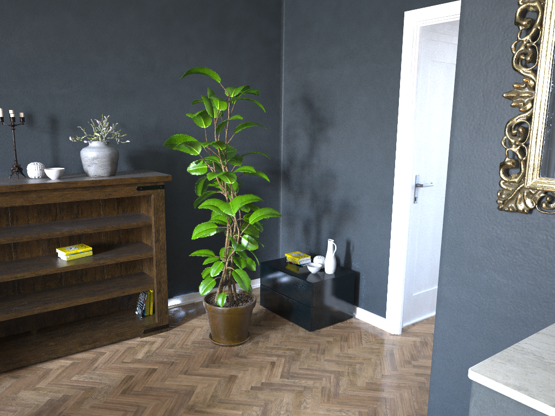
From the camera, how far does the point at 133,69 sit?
11.6ft

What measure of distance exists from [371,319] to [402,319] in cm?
24

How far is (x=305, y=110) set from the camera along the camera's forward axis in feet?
13.6

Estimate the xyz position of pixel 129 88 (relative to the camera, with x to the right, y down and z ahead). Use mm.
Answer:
(-1091, -936, 3537)

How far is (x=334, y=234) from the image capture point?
4.03 m

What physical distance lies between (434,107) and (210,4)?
1.93 m

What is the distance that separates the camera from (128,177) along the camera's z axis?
10.4ft

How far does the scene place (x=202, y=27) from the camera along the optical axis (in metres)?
3.81

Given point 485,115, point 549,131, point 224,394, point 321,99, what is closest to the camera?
point 549,131

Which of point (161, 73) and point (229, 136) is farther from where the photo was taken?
point (229, 136)

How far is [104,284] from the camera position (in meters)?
3.48

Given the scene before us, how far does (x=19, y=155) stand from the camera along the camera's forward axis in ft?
10.4

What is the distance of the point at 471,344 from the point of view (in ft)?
6.01

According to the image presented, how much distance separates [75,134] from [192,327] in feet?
5.37

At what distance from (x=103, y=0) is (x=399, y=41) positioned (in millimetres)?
2067

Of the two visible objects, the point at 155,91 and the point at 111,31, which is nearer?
the point at 111,31

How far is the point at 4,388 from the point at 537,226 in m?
2.90

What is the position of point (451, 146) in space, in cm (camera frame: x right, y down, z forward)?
(65, -26, 181)

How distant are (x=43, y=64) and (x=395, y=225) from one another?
264 cm

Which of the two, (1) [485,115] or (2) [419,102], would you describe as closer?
(1) [485,115]

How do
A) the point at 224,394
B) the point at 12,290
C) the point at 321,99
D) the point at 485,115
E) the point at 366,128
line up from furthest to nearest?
1. the point at 321,99
2. the point at 366,128
3. the point at 12,290
4. the point at 224,394
5. the point at 485,115

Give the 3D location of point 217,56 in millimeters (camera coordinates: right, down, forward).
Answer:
(-490, -1301, 3929)

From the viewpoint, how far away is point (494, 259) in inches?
67.8
